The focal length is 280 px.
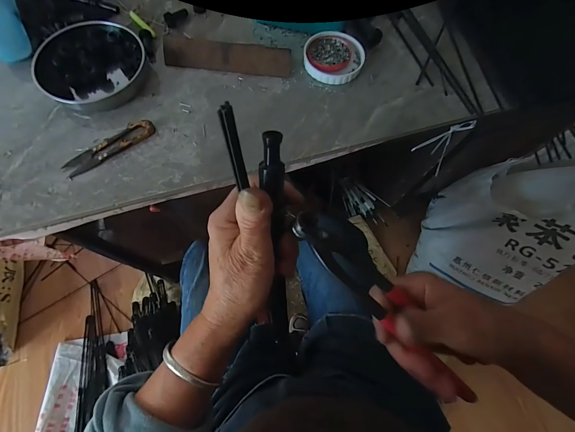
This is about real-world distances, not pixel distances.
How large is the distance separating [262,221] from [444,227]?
980 mm

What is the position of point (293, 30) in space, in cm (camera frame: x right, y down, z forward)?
(1.0, -29.9, 46.1)

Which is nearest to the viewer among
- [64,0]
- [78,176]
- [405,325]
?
[405,325]

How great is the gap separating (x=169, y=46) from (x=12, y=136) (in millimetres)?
238

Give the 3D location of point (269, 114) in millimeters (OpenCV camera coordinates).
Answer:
(-25, -140, 395)

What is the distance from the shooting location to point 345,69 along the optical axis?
42.7 cm

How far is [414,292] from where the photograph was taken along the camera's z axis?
0.236m

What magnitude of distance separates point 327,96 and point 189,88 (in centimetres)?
20.0

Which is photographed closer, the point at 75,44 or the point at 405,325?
the point at 405,325

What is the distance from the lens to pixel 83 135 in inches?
14.87

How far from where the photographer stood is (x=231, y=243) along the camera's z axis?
209mm

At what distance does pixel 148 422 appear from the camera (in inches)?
8.21

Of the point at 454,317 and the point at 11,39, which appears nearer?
the point at 454,317

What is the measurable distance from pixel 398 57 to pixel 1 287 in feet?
4.305

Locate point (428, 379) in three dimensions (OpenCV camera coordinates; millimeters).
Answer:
(103, 120, 209)

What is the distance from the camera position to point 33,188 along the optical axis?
344mm

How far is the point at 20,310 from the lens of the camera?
3.343 ft

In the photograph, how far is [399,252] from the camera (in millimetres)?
1137

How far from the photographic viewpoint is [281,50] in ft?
1.355

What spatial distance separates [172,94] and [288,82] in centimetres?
16.8

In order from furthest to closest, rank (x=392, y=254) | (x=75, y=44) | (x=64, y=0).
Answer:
(x=392, y=254) → (x=64, y=0) → (x=75, y=44)

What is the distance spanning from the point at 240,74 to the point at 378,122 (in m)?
0.213

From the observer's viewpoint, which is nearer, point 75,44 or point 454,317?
point 454,317
